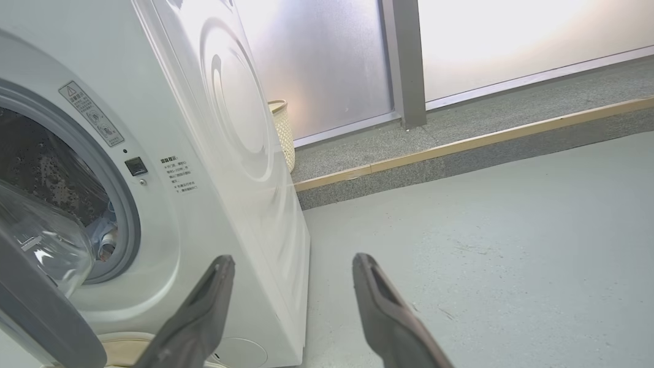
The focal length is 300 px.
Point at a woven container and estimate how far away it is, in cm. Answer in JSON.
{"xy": [282, 117], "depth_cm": 94.4}
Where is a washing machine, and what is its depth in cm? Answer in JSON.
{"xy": [91, 99], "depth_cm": 32.5}
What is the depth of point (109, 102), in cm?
31.6
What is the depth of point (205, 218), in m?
0.390
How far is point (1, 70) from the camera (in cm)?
31.4
